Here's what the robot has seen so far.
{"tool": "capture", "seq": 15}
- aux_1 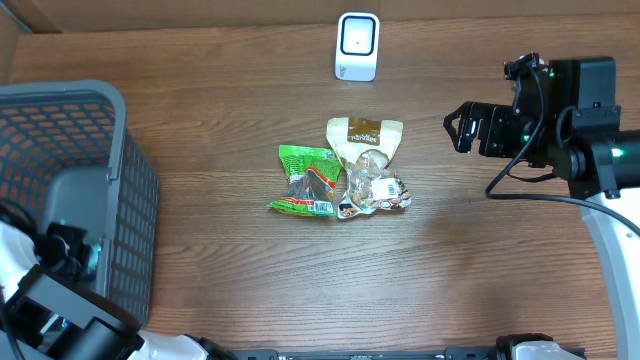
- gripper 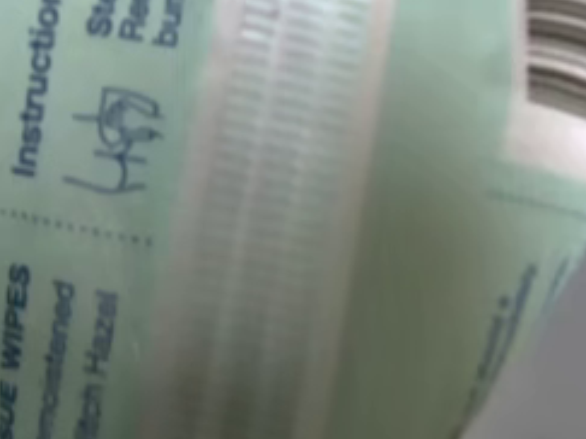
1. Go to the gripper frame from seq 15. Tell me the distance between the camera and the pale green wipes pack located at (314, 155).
3.0 inches.
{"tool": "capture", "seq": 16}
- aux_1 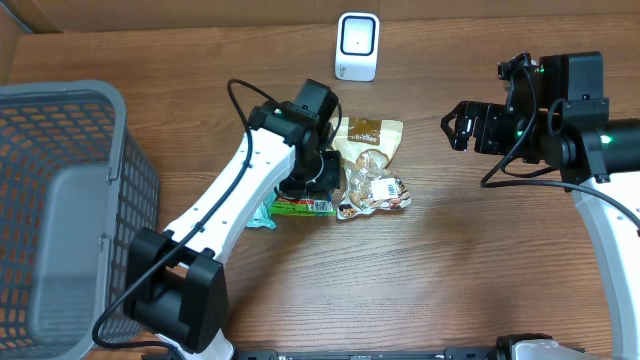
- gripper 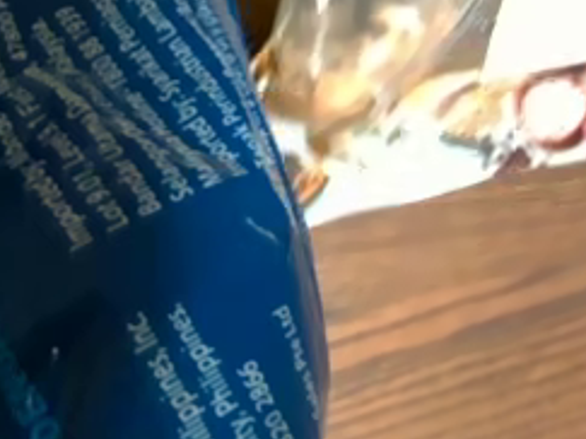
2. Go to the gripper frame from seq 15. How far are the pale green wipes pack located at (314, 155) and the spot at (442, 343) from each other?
0.9 inches.
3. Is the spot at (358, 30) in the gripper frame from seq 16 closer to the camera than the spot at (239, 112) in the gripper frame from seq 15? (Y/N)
N.
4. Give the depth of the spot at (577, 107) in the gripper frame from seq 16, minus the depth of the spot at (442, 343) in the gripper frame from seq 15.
4.8 inches.
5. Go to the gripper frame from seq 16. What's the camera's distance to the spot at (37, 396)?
2.4 inches.
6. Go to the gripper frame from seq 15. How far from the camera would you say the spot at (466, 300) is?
3.3 inches.
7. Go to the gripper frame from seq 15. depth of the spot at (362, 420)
3.0 inches.
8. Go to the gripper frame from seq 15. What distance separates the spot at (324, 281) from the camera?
3.0 inches.
